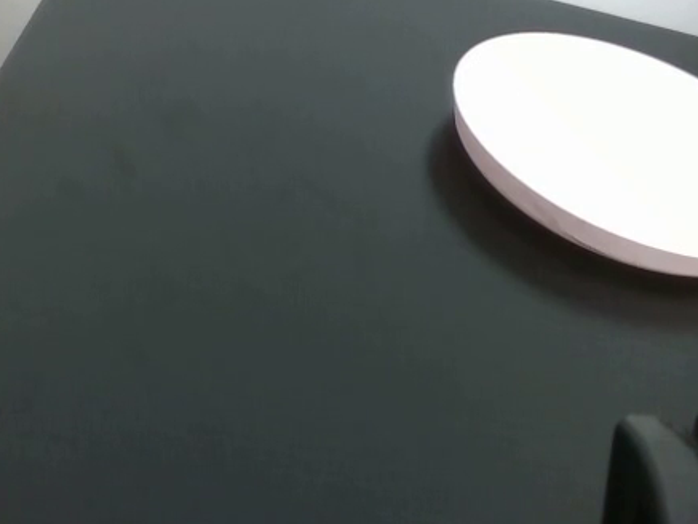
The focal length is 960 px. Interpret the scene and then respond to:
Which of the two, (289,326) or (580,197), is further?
(580,197)

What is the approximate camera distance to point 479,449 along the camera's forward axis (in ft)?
1.143

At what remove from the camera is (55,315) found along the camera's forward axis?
34.0 cm

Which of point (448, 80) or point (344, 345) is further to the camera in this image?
point (448, 80)

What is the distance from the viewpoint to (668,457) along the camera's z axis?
0.326 feet

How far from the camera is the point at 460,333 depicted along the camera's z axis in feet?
1.283

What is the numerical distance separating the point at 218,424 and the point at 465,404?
0.095 metres

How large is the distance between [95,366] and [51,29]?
224 millimetres

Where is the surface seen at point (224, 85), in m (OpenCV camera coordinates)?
(-0.063, -0.089, 0.482)

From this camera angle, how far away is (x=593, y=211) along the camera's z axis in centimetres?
48.9

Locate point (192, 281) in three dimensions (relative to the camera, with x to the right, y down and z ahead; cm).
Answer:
(-6.1, 0.8, 37.1)

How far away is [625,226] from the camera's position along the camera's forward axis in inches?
19.15

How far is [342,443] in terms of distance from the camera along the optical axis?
333 millimetres

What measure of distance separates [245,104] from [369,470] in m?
0.217

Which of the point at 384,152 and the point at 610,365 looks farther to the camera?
the point at 384,152

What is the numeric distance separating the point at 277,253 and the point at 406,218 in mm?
72

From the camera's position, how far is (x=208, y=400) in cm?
33.0

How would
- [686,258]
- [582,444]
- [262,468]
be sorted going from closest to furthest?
[262,468], [582,444], [686,258]

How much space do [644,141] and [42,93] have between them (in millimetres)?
331

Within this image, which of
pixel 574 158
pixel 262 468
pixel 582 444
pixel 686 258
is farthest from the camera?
pixel 574 158

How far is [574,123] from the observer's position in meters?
0.552

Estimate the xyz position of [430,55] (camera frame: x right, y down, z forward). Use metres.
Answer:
(0.048, -0.122, 0.566)

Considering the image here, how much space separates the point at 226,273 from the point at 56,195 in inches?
3.04
